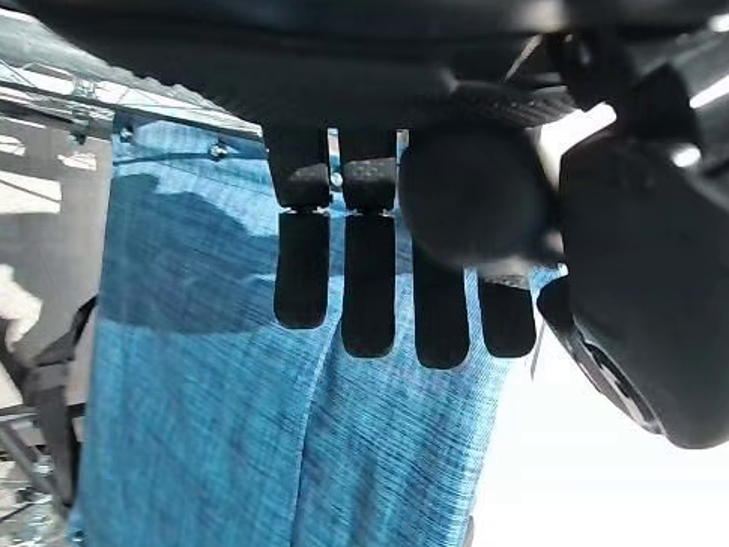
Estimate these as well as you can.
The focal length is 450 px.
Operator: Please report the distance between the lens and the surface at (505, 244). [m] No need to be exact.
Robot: 0.07 meters
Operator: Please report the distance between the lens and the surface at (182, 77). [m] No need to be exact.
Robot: 0.06 meters
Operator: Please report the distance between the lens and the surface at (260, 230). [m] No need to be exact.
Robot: 0.32 meters
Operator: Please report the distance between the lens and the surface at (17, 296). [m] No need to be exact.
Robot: 0.73 meters
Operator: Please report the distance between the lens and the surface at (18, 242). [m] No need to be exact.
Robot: 0.72 meters
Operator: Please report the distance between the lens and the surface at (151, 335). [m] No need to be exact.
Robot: 0.38 meters
